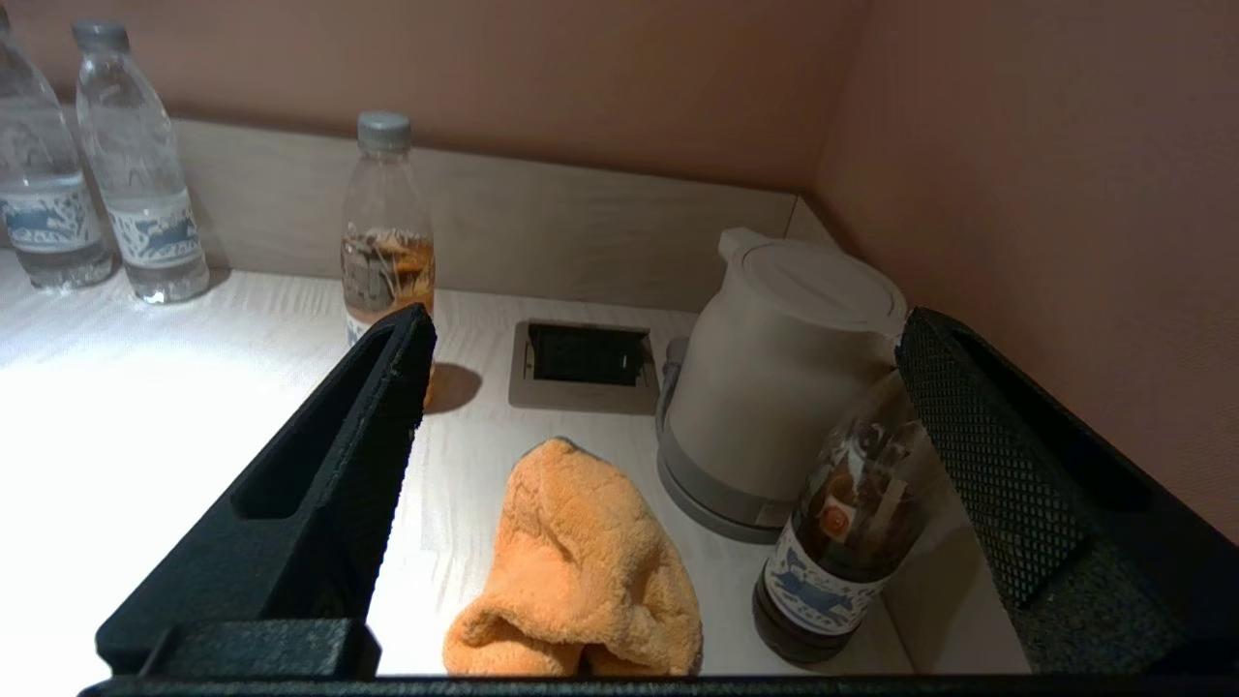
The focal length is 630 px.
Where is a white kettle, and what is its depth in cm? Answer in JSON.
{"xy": [798, 327], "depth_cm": 36.4}
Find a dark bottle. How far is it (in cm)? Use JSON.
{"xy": [854, 529], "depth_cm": 31.4}
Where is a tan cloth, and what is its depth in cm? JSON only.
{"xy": [583, 606], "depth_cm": 29.6}
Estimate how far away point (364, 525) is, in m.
0.084
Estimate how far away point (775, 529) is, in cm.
44.5
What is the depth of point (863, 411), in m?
0.306
